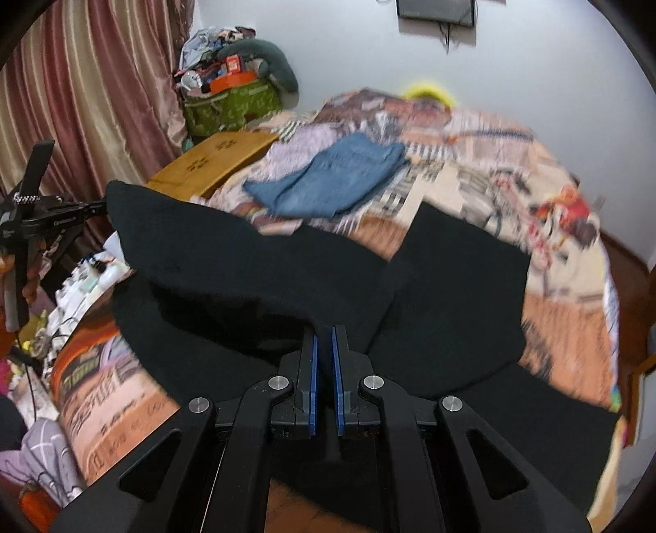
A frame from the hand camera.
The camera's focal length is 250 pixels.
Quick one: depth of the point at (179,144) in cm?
134.8
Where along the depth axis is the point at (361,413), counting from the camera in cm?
6.5
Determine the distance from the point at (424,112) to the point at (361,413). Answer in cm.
75.1
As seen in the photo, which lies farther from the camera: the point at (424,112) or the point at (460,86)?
point at (460,86)
